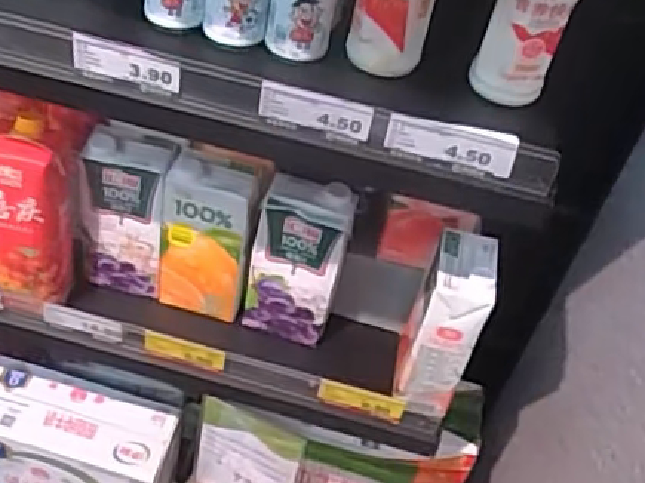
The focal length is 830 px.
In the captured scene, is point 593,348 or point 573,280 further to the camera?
point 573,280

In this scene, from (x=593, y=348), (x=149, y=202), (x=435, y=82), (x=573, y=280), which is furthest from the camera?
(x=573, y=280)

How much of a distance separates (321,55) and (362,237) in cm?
24.0

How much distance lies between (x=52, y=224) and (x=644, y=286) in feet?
1.982

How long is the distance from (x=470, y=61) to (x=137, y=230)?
15.42 inches

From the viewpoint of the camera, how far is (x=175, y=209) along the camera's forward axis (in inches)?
33.92

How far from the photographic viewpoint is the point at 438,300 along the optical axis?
79.2 cm

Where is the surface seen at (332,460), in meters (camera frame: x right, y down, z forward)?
(0.014, 0.293, 1.113)

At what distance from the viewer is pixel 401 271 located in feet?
3.043

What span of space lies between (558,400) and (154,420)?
515 millimetres

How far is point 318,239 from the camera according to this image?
84.8cm

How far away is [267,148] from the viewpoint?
0.688 m

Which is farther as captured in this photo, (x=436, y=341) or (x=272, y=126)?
(x=436, y=341)

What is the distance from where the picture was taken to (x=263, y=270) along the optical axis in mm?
891

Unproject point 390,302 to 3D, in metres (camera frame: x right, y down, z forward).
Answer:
(0.079, 0.071, 0.965)

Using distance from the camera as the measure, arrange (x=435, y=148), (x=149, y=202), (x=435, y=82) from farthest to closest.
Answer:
(x=149, y=202), (x=435, y=82), (x=435, y=148)

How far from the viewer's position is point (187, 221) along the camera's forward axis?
0.866 m

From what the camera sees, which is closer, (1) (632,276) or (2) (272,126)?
(2) (272,126)

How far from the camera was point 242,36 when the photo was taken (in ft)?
2.374

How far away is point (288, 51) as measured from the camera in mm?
721

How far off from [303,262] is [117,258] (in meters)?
0.214

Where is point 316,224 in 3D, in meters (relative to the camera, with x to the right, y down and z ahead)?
(-0.006, -0.017, 0.838)

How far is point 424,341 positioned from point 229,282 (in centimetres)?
22.8
